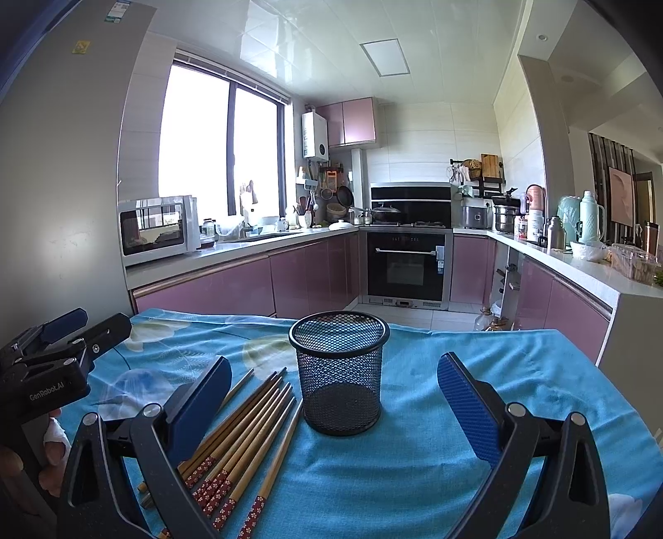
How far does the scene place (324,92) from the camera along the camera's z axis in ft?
7.083

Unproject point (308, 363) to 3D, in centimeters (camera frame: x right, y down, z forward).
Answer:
(-2.0, 6.4, 20.5)

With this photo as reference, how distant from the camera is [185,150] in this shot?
1.329m

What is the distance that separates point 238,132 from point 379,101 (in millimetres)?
1705

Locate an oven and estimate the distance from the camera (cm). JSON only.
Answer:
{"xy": [406, 265], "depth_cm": 238.9}

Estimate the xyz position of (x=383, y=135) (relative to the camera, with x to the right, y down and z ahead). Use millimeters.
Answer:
(600, -1802, 2595)

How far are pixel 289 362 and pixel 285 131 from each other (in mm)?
2641

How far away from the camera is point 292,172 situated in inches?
93.82

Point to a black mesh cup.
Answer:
(340, 373)

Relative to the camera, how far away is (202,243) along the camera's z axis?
122.4 cm

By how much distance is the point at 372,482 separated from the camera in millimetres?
160

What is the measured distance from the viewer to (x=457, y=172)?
7.705 feet

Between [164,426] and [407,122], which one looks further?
[407,122]

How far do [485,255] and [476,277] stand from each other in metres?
0.227

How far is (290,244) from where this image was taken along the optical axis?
1447mm

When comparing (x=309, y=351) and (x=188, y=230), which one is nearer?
(x=309, y=351)

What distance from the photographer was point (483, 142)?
214.7 centimetres

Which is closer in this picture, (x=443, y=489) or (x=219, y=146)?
(x=443, y=489)

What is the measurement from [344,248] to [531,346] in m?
2.020
